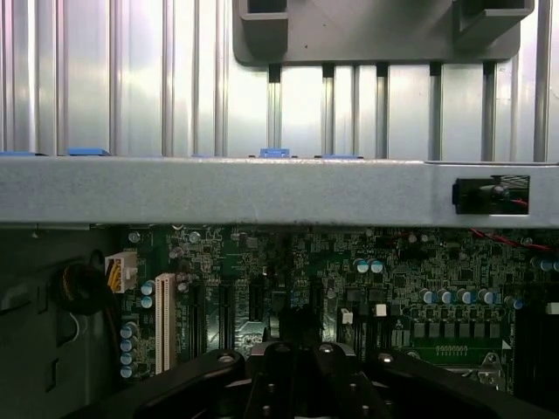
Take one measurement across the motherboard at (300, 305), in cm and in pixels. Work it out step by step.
Real span ~ 27.3 cm
Endpoints: (121, 300), (516, 311)
Span in pixels = sqrt((516 - 121)**2 + (311 - 300)**2) = 395 px
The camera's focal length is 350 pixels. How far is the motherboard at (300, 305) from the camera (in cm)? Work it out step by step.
Depth = focal length * real span / span in pixels = 350 * 27.3 / 395 = 24.2 cm
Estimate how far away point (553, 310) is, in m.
0.217
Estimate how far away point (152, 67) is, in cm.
25.3
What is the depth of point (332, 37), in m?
0.247
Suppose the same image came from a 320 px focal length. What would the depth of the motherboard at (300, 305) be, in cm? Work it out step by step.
Depth = focal length * real span / span in pixels = 320 * 27.3 / 395 = 22.1 cm
